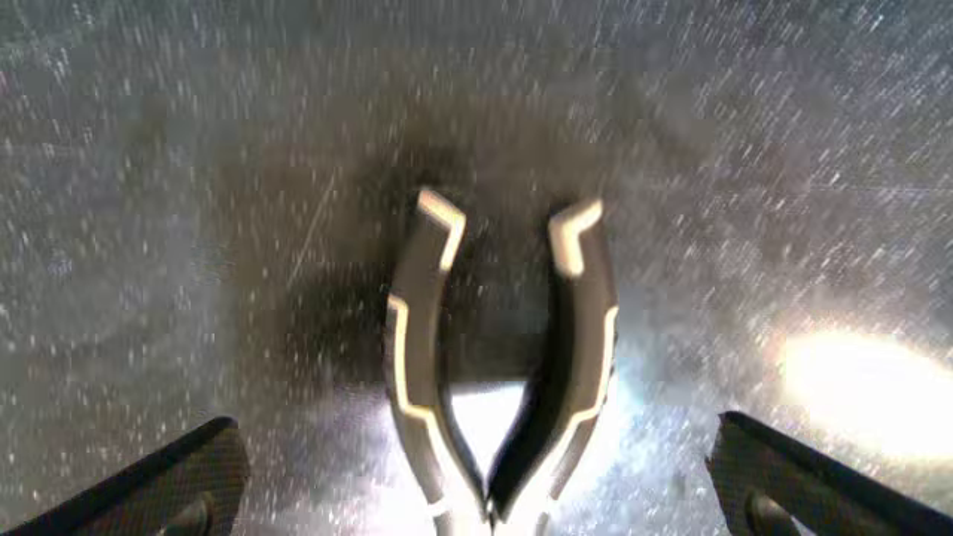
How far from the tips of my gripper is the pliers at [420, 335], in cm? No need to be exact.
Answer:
3 centimetres
